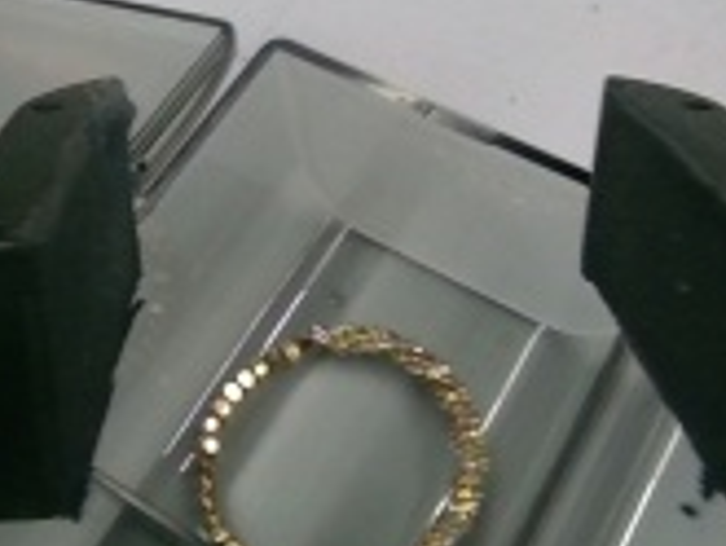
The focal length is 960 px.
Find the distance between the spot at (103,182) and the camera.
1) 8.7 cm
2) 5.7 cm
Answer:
1
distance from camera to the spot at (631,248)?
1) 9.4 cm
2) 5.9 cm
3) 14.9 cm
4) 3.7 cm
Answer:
1
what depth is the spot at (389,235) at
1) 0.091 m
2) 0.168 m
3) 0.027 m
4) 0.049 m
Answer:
2
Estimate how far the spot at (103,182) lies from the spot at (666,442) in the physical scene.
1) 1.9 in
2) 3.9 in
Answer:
2
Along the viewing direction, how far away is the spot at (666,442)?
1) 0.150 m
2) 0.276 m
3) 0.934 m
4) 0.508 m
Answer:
1
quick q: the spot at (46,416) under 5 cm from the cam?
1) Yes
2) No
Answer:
2
